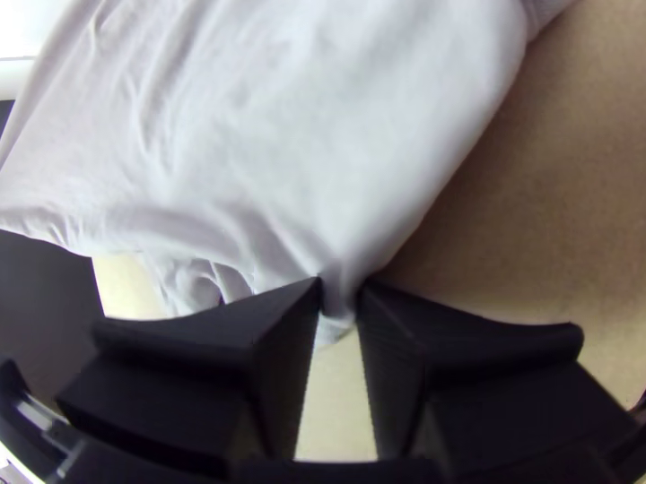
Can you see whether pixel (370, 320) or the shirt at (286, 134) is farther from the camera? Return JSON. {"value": "shirt at (286, 134)"}
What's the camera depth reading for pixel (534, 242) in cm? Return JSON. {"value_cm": 7.4}
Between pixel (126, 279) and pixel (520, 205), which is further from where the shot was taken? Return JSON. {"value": "pixel (126, 279)"}
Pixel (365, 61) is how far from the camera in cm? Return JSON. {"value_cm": 8.3}
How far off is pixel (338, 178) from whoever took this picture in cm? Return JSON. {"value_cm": 10.3}
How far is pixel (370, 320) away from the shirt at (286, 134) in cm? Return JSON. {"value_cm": 7.2}
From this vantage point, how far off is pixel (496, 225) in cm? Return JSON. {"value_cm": 8.0}
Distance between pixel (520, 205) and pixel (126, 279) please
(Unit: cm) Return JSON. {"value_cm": 38.7}
